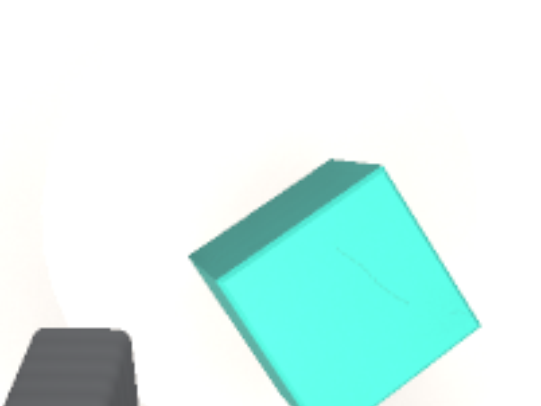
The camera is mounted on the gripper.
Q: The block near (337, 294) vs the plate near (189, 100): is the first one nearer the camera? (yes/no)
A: yes
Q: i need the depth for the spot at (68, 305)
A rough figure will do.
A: 0.19 m
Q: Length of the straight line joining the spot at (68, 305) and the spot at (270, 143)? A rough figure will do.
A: 0.05 m
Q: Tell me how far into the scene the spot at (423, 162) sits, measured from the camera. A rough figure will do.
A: 0.20 m
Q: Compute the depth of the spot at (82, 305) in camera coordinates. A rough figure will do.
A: 0.19 m
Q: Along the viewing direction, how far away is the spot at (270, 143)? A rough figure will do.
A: 0.19 m
